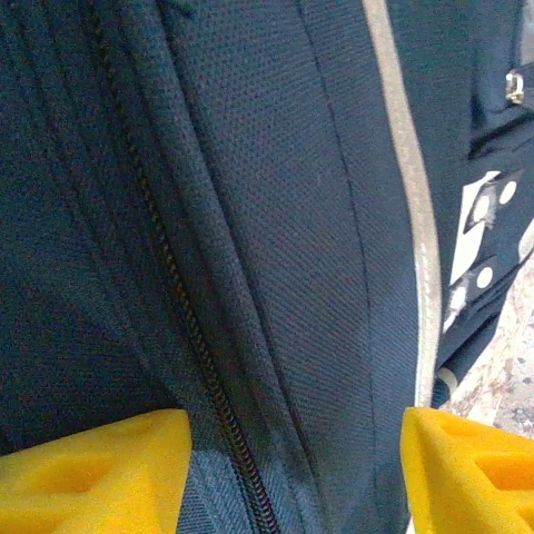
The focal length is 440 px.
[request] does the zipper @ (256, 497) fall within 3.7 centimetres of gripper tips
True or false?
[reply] True
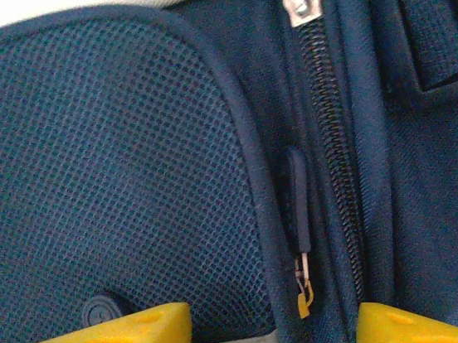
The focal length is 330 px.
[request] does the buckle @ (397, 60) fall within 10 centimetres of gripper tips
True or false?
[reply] True
